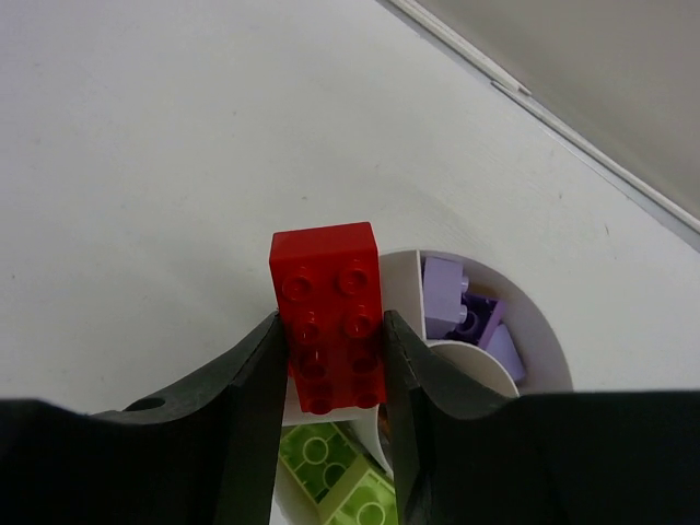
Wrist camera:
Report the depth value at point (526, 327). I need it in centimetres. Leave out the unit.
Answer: 22.2
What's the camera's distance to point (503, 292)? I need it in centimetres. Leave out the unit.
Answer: 21.5
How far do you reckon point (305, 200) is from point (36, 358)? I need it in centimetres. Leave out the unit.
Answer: 18.8
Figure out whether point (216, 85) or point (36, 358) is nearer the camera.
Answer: point (36, 358)
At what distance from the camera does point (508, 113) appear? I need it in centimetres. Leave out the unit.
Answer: 33.6
